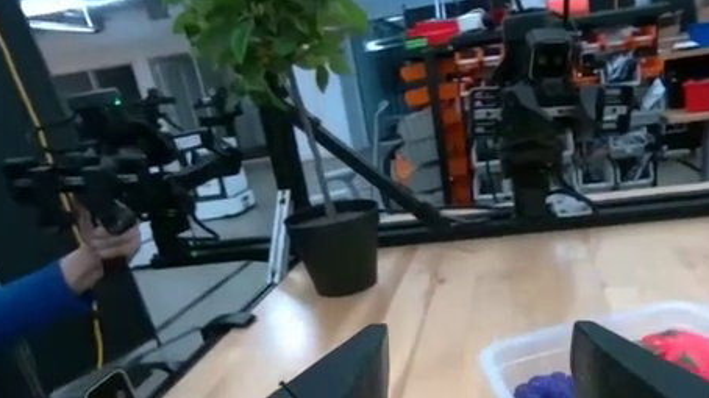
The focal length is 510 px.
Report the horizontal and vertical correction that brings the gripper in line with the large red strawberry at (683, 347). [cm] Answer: 15.5 right; 11.5 down
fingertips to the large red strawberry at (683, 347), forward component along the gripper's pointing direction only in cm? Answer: 19.1
